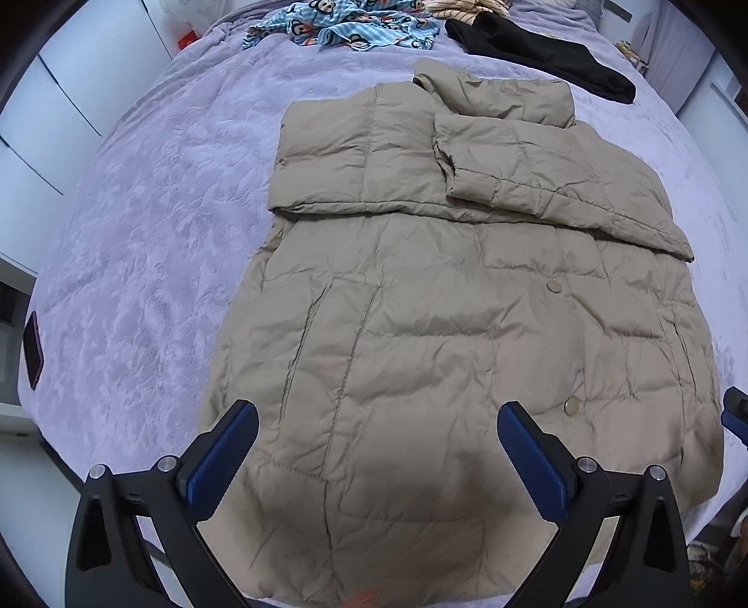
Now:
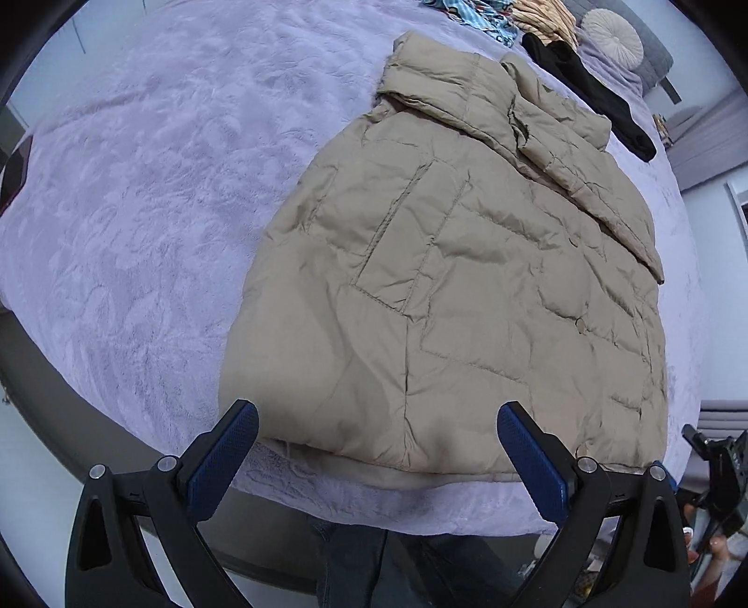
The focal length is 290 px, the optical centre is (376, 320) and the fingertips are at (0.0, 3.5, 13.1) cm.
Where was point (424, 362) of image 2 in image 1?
[343, 525]
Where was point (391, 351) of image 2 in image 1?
[311, 519]
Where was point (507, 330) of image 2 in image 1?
[444, 469]
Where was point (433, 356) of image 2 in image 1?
[352, 517]
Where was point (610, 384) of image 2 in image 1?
[629, 451]
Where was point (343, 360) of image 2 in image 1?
[261, 538]
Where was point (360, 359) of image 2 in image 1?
[281, 531]
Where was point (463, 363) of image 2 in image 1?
[385, 520]
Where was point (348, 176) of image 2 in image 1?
[239, 355]
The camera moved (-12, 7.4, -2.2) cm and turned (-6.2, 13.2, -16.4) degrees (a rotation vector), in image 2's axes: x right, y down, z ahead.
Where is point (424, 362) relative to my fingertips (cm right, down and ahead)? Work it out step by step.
Match in image 1: (343, 525)
Lens distortion: too large to triangulate
Depth ≈ 17.6 cm
Right of the camera = (x − centre x) × depth / focal length = (424 − 376) × 17.6 / 290 = 2.9 cm
Down from the camera = (y − centre y) × depth / focal length = (362 − 320) × 17.6 / 290 = 2.5 cm
Offset = (right, down, depth) − fingertips = (2.9, 2.5, 17.6) − (0.0, 3.5, 13.1) = (2.9, -1.0, 4.5) cm
Between the fingers? no
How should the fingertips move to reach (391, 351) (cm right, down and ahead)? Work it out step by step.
Match in image 1: (311, 519)
Lens distortion: too large to triangulate
Depth ≈ 17.4 cm
Right of the camera = (x − centre x) × depth / focal length = (391 − 376) × 17.4 / 290 = 0.9 cm
Down from the camera = (y − centre y) × depth / focal length = (351 − 320) × 17.4 / 290 = 1.9 cm
Offset = (right, down, depth) − fingertips = (0.9, 1.9, 17.4) − (0.0, 3.5, 13.1) = (0.9, -1.6, 4.3) cm
Between the fingers? no
